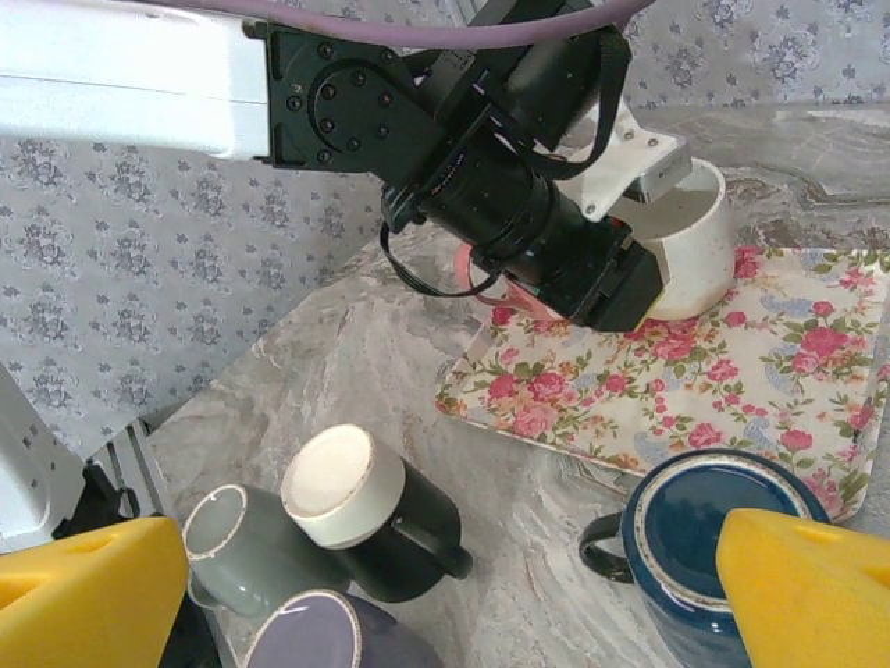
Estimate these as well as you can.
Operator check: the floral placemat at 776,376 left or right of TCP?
right

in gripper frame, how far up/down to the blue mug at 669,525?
down: 10.5 cm

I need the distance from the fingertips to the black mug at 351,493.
23.0 cm

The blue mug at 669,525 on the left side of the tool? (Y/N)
N

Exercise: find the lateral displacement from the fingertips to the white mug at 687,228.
right: 15.7 cm

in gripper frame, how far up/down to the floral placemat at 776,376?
down: 10.2 cm

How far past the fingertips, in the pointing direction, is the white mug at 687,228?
27.9 cm

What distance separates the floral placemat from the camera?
35.0 cm

